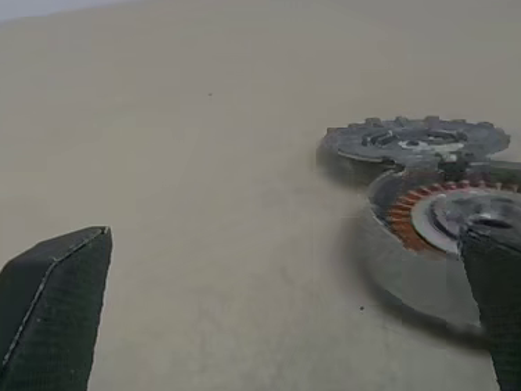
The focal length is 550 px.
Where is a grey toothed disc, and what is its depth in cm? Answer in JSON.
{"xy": [401, 139], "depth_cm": 27.7}
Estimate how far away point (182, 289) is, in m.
0.208
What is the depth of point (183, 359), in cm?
17.8
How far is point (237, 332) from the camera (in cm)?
18.8
